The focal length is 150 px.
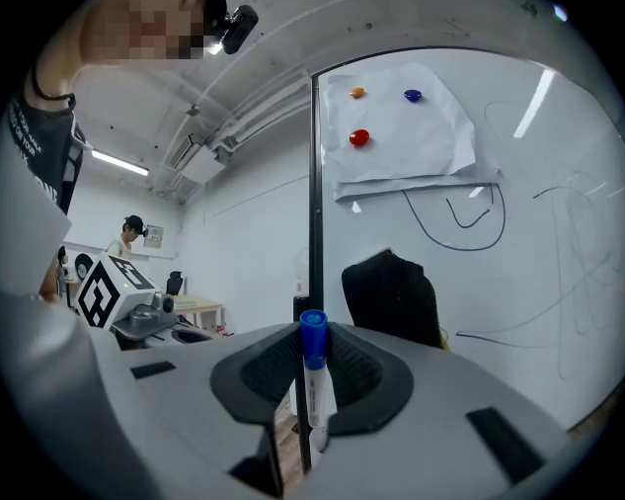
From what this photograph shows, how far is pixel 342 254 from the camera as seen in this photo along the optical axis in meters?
0.177

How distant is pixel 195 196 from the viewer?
286.7 cm

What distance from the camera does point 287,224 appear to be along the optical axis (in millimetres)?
1427

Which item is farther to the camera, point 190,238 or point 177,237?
point 177,237

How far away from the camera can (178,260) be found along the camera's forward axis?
2.917 m

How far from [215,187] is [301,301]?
10.181 ft

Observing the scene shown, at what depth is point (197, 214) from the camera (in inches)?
103.25

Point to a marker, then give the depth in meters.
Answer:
[313, 378], 0.100 meters

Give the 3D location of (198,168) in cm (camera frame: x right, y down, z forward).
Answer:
(-197.1, -140.8, 203.6)

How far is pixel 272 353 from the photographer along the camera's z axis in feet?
0.229

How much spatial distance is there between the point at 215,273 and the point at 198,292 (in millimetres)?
714

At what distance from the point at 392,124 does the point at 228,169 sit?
9.623ft

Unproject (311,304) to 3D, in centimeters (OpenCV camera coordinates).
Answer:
(-0.1, 7.1, 18.6)

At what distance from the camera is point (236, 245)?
5.843 ft

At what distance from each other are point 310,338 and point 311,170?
0.738 feet

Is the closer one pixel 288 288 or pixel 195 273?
pixel 288 288

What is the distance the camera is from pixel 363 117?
0.186 metres

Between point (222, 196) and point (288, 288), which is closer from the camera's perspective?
point (288, 288)
